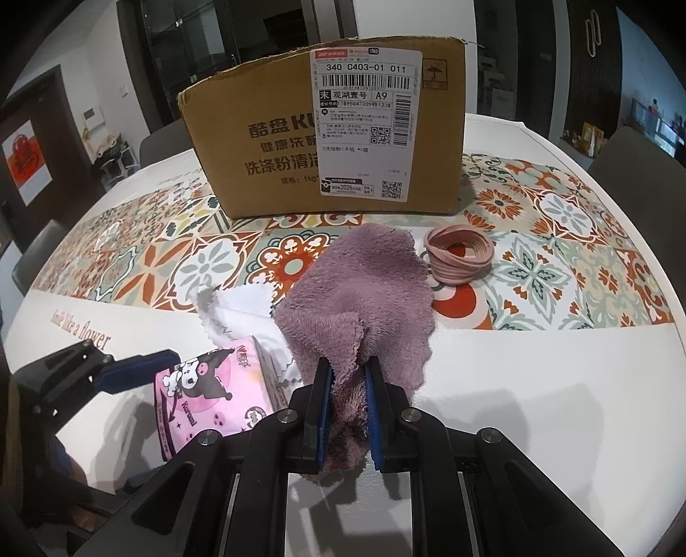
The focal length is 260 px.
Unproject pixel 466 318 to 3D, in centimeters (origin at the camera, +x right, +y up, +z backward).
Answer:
(7.1, -1.4, -14.7)

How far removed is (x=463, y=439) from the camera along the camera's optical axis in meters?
0.07

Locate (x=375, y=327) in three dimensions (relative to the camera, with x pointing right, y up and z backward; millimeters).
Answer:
(13, -15, -122)

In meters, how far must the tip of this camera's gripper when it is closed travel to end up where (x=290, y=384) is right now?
0.03

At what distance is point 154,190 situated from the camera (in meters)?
0.42

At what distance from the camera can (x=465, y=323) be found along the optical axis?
14.5 centimetres

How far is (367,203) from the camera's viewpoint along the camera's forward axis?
214 mm

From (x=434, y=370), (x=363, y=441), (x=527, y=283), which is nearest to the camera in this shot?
(x=363, y=441)

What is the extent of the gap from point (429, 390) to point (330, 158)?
17.4 cm

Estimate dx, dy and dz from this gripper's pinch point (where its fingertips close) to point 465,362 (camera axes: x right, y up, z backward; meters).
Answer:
(0.063, 0.000, -0.001)

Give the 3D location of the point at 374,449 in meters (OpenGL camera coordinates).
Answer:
(0.008, -0.047, -0.071)

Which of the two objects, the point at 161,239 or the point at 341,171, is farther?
the point at 161,239

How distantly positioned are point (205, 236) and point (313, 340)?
206 millimetres

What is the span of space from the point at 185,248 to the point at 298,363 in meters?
0.20

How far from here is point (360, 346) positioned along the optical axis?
113 mm

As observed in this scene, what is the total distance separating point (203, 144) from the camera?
0.589 ft

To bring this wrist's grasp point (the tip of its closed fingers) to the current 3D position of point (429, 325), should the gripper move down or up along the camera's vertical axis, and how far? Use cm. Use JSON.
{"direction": "up", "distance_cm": 2.0}

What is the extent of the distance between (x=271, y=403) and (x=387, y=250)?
0.10 meters

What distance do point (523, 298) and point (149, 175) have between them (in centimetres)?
88.1

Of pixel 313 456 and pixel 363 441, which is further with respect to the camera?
pixel 363 441

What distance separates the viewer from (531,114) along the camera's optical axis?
1.84 meters

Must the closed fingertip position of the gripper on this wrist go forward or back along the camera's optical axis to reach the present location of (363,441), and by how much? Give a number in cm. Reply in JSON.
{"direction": "back", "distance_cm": 2.2}

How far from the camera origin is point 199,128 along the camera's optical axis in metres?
0.17

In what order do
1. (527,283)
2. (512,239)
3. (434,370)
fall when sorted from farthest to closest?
1. (512,239)
2. (527,283)
3. (434,370)

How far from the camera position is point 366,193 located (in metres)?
0.21

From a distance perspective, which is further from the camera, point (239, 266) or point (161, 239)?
point (161, 239)
